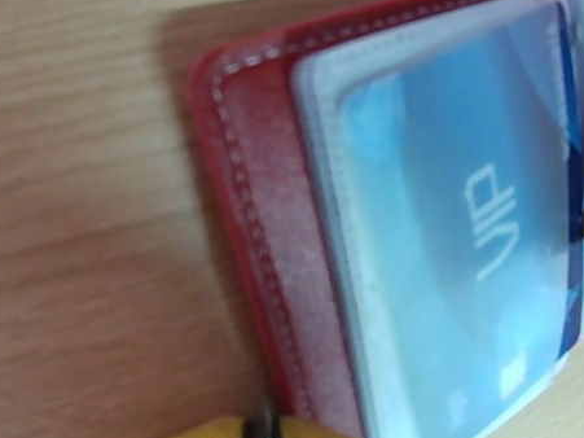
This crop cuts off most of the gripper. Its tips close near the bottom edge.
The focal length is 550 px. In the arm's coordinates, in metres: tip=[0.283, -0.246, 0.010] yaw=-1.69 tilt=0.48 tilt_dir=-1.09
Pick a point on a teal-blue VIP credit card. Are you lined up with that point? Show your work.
Teal-blue VIP credit card: at (470, 241)
Where the gripper would land: (259, 423)
Offset right in the image ≈ 0.034 m
Offset up in the image ≈ 0.035 m
Image right, in the arm's axes = (cos(yaw), sin(yaw)) = (cos(-1.69), sin(-1.69)) = (-0.119, -0.993)
Image up, in the arm's axes = (-sin(yaw), cos(yaw)) = (0.993, -0.119)
Move = offset right × image right + offset up × image up = 0.034 × (-0.119, -0.993) + 0.035 × (0.993, -0.119) = (0.031, -0.038) m
Target = tip + move = (0.283, -0.246) + (0.031, -0.038) = (0.314, -0.284) m
Length of the move = √(0.031² + (-0.038)²) = 0.049 m
Lined up (within 0.02 m)? 0.049 ≥ 0.02, so no
